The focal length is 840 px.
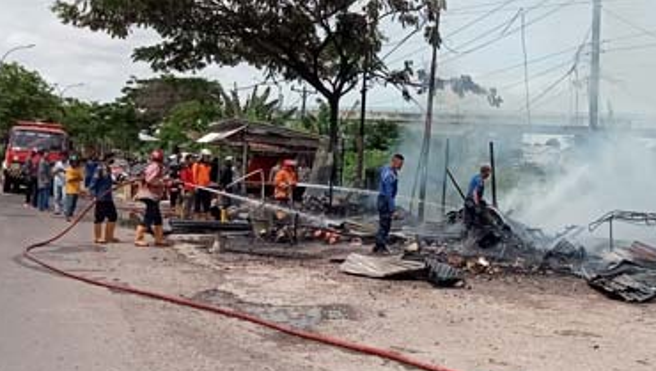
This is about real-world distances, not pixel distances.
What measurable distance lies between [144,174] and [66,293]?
16.2ft

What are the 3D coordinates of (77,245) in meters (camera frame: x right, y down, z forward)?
(-3.77, 0.90, 13.40)

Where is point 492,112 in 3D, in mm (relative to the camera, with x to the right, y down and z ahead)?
(5106, -2263, 25900)

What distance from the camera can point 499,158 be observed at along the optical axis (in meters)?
23.5

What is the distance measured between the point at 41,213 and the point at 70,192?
8.43ft

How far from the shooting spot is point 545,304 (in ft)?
30.3

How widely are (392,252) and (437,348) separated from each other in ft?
18.8

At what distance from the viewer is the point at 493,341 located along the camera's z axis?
718 centimetres

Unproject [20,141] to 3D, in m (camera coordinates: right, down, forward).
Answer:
(-9.32, -1.38, 27.04)

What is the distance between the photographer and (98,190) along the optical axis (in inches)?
546

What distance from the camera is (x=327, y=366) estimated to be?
629 centimetres

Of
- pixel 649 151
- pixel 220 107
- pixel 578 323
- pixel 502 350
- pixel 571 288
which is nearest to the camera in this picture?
pixel 502 350

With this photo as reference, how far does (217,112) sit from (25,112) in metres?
14.9

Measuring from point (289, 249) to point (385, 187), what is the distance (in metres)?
1.93

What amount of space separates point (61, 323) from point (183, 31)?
56.4 ft

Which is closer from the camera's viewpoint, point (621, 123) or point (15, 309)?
point (15, 309)

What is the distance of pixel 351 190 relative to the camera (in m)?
18.1

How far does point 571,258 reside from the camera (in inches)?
468

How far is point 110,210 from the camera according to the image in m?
13.8

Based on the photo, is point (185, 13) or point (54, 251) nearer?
point (54, 251)

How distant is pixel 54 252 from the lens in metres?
12.3

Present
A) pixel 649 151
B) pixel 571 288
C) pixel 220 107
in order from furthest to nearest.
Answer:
pixel 220 107
pixel 649 151
pixel 571 288
